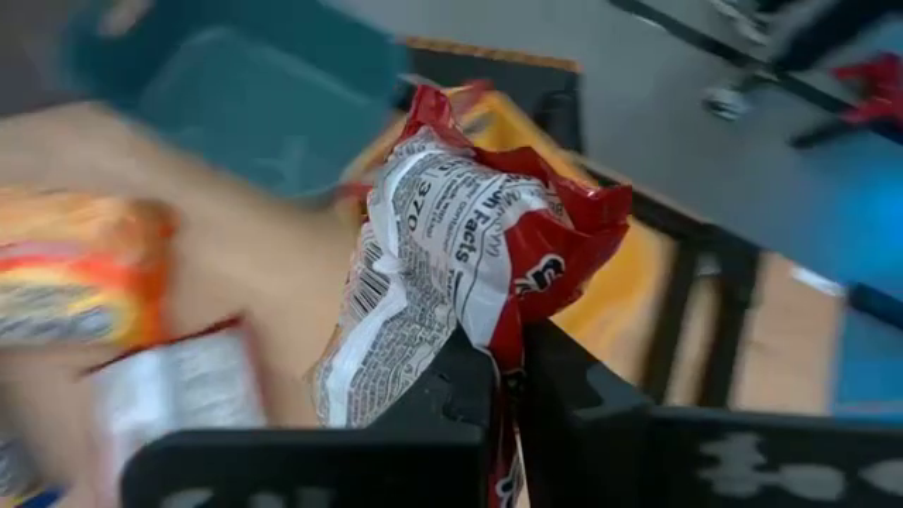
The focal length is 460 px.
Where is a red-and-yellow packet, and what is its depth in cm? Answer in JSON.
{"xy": [82, 240], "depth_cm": 31.3}
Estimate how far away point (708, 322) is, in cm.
41.7
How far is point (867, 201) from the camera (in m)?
1.63
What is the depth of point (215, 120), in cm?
37.3
